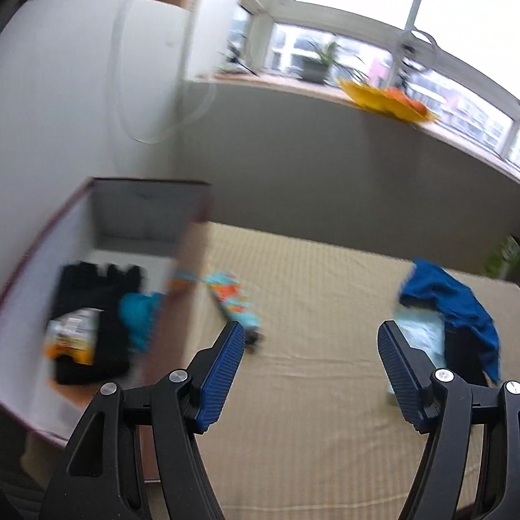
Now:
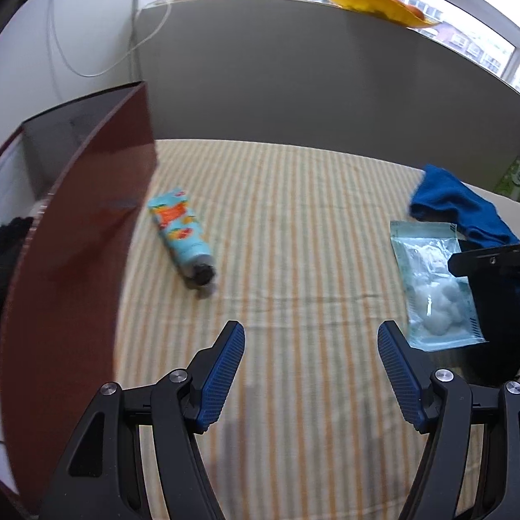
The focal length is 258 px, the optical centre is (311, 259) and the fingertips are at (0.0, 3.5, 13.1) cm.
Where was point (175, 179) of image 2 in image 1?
[227, 264]
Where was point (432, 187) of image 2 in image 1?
[419, 279]
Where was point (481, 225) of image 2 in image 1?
[456, 307]
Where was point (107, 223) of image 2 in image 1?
[174, 289]
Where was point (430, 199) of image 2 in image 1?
[416, 290]
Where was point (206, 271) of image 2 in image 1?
[256, 337]
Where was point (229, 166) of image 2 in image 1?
[267, 257]
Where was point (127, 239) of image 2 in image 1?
[189, 305]
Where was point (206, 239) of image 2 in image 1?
[255, 314]
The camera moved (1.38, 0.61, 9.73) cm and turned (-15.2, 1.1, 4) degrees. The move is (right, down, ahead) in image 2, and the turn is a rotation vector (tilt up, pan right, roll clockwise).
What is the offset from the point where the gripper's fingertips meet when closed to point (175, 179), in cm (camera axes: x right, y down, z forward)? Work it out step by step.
Same point in image 1: (227, 264)
Lens distortion: too large to triangulate
Depth ≈ 22.8 cm
Right of the camera ≈ -14.0 cm
Down from the camera ≈ -8.2 cm
From the fingertips = (right, down, depth) - fingertips = (-14.0, -8.2, 22.8) - (0.0, 3.5, 13.1) = (-14.0, -11.7, 9.7) cm
Between the fingers? no
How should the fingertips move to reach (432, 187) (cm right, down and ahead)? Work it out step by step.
Same point in image 1: (419, 279)
Lens distortion: too large to triangulate
Depth ≈ 27.6 cm
Right of the camera ≈ 14.5 cm
Down from the camera ≈ -8.6 cm
From the fingertips = (right, down, depth) - fingertips = (14.5, -8.6, 27.6) - (0.0, 3.5, 13.1) = (14.5, -12.1, 14.5) cm
Between the fingers? no
